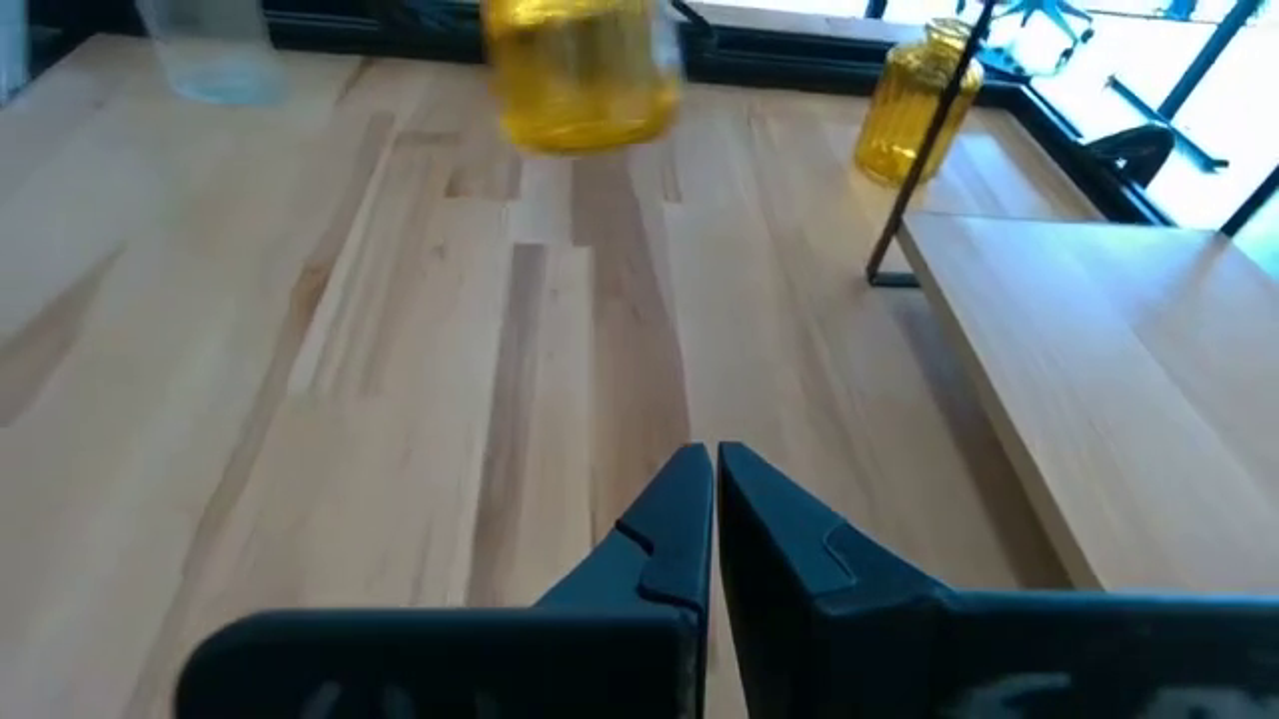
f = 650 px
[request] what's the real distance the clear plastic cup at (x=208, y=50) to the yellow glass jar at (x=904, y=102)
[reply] Around 0.444m, point to point.
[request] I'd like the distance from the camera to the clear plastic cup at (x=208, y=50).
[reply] I'd say 0.401m.
